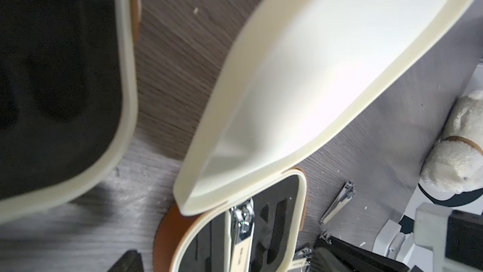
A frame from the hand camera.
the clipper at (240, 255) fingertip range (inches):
2.0
